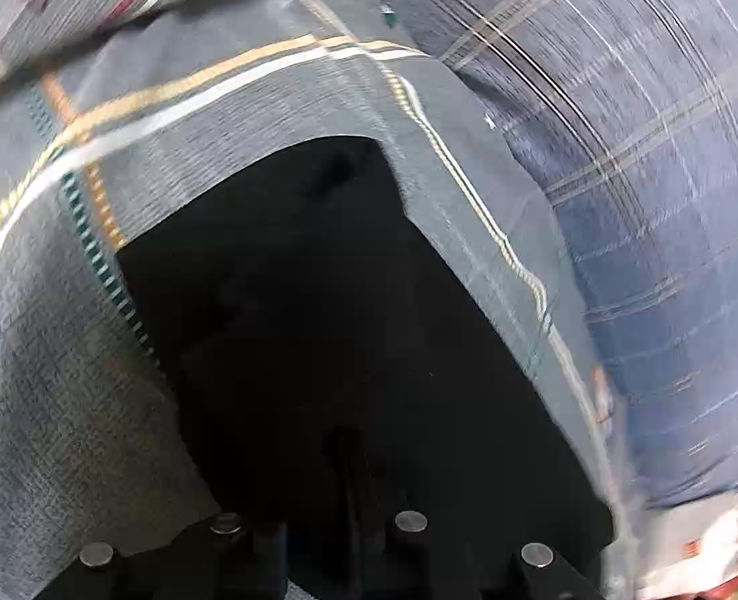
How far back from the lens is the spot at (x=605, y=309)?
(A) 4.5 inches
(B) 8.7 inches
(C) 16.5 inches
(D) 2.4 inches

C

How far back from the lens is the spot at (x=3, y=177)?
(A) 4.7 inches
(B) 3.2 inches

B

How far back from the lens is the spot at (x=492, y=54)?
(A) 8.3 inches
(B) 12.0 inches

B

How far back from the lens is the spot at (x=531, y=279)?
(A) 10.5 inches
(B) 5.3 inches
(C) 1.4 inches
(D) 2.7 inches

A

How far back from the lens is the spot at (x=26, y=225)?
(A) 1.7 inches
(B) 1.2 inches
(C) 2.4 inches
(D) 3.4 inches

D

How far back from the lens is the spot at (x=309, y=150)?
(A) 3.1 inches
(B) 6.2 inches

B

